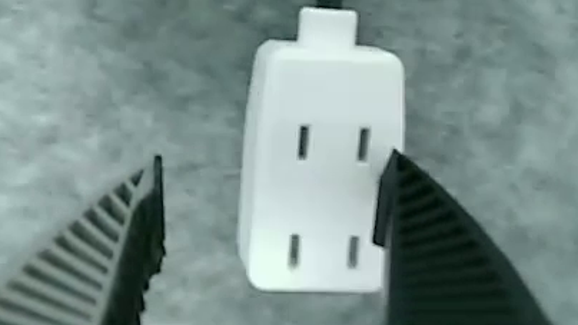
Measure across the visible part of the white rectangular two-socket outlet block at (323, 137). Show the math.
Real span ~ 5.6 cm
Endpoints: (312, 290), (333, 11)
Span in the image = sqrt((333 - 312)**2 + (290 - 11)**2) = 280 px
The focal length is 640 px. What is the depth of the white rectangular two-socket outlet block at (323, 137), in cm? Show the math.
Depth = focal length * real span / span in the image = 640 * 5.6 / 280 = 12.8 cm
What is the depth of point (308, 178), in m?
0.127
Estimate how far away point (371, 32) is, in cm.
14.3
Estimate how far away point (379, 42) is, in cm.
14.3
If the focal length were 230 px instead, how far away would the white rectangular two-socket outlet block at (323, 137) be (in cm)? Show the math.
Depth = focal length * real span / span in the image = 230 * 5.6 / 280 = 4.6 cm
